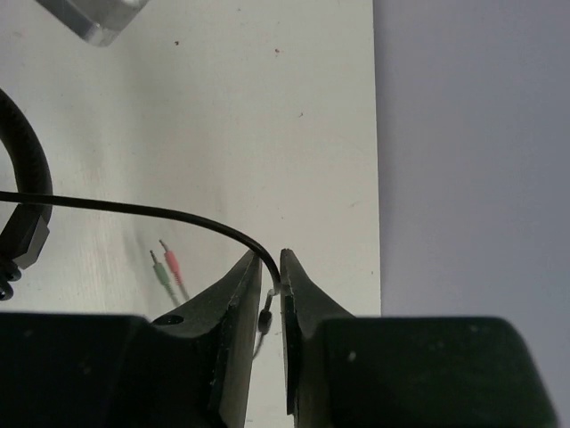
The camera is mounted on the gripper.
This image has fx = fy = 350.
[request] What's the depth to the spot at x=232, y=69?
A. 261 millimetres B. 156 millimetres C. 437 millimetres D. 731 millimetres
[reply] C
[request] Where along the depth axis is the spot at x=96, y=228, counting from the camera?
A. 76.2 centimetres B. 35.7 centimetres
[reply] B
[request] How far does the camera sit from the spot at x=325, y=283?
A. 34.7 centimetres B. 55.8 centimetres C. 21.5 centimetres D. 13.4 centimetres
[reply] B
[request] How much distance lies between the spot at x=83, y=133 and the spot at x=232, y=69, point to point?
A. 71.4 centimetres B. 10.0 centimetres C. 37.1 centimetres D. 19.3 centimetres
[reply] D
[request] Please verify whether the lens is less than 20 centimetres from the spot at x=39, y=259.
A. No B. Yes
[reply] A
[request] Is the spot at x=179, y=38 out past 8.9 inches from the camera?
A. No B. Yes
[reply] B
